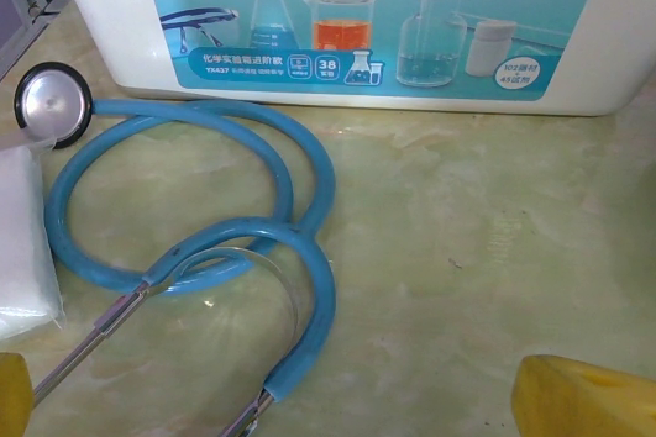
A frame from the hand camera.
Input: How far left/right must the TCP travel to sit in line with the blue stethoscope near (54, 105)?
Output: Probably 11.4cm to the left.
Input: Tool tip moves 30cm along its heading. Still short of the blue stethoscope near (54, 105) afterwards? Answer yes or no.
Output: No.
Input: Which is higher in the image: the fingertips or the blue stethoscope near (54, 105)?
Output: In the image, the blue stethoscope near (54, 105) appears higher than the fingertips.
